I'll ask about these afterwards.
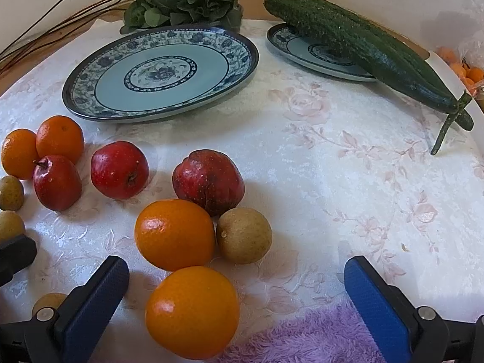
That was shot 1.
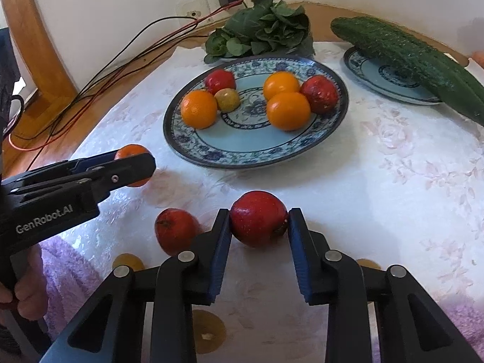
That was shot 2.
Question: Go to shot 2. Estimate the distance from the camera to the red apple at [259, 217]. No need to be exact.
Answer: 106 millimetres

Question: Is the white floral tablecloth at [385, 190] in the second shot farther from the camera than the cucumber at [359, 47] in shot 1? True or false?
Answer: false

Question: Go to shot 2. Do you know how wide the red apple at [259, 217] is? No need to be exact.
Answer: 31 millimetres

